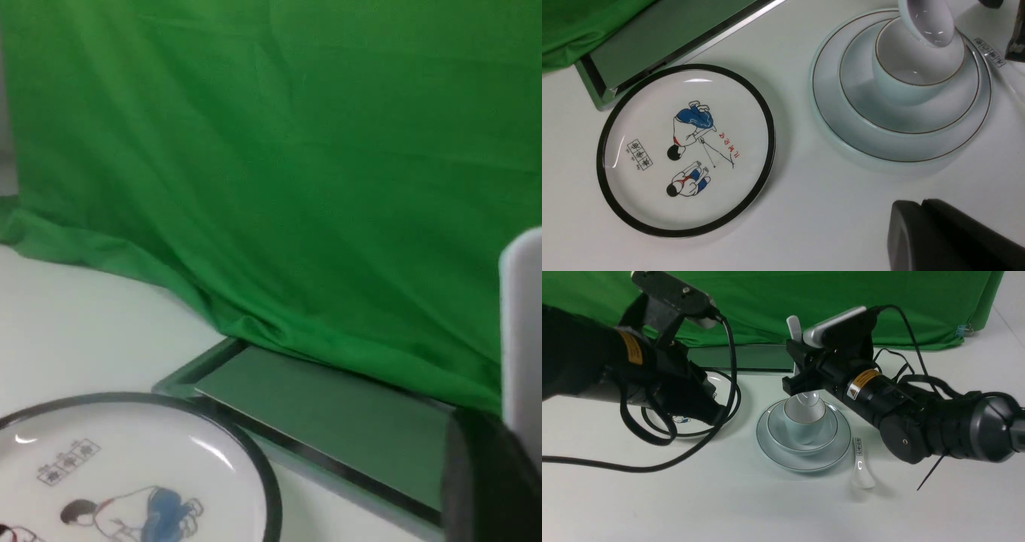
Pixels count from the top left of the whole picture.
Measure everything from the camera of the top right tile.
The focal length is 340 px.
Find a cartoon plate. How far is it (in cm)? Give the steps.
Position in the image: (685, 150)
Opposite edges: (596, 163), (773, 139)
Size in pixels = √((773 - 596)² + (163 - 139)²) = 179 px
Real size ≈ 18.7 cm
Depth = focal length · real size / size in pixels = 340 · 18.7 / 179 = 35.5 cm
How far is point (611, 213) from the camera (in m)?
0.363
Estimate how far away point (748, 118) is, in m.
0.371
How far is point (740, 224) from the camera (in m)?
0.343
